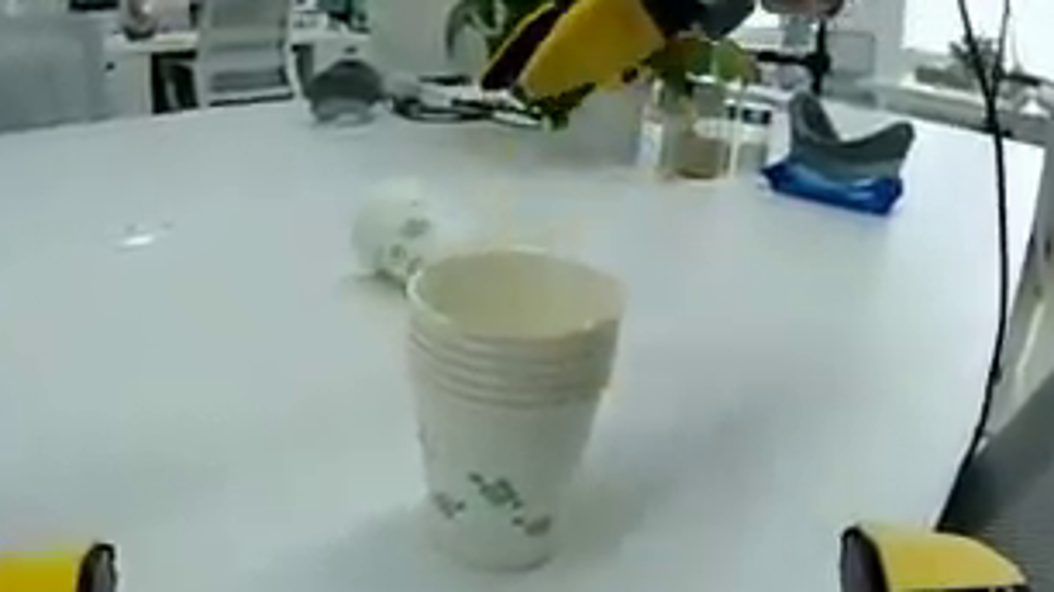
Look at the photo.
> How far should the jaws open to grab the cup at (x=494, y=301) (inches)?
Around 2.3 inches
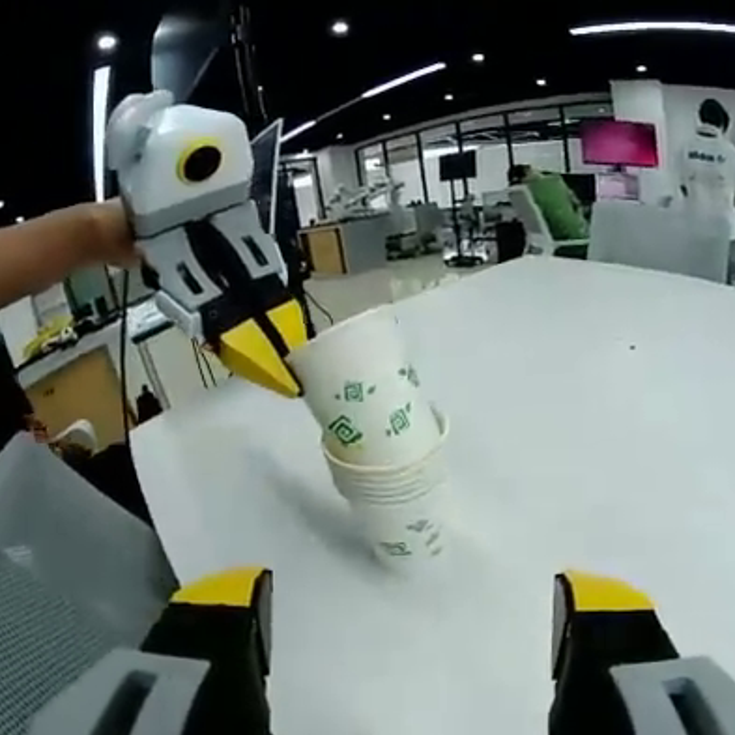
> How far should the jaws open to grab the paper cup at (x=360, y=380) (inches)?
Around 2.2 inches
